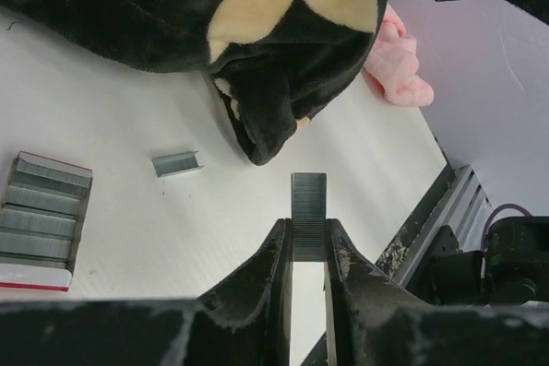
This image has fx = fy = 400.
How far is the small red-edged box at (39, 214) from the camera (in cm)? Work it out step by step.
Actual span ~ 7.1 cm
Edges: (22, 287), (53, 160)
Apparent span = sqrt((53 - 22)**2 + (287 - 160)**2) = 131 px
Depth = focal length * actual span / apparent span = 400 * 7.1 / 131 = 21.7 cm
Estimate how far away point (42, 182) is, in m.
0.222
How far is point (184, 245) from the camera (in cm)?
28.1
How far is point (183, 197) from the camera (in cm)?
29.2
